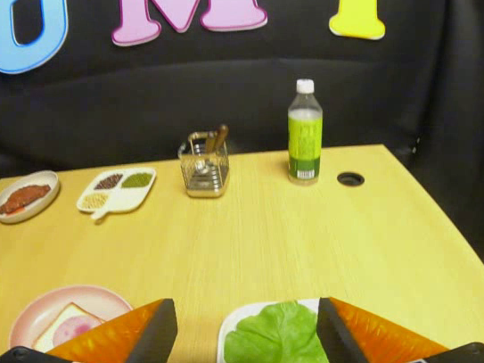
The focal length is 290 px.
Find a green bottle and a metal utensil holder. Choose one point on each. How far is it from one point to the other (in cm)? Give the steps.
Green bottle: pixel (305, 132), depth: about 50.3 cm
Metal utensil holder: pixel (203, 166), depth: about 53.9 cm
Difference in the image plane: about 19.6 cm
Depth difference = 53.9 - 50.3 = 3.6 cm
Total distance = sqrt(difference in the image plane^2 + depth difference^2) = sqrt(19.6^2 + 3.6^2) = 19.9 cm
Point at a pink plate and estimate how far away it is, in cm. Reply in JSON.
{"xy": [47, 311], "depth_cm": 28.6}
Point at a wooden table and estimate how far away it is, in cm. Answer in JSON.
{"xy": [252, 246], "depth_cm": 42.7}
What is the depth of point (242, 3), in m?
0.544
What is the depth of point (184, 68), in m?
0.629
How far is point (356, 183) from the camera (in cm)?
56.9
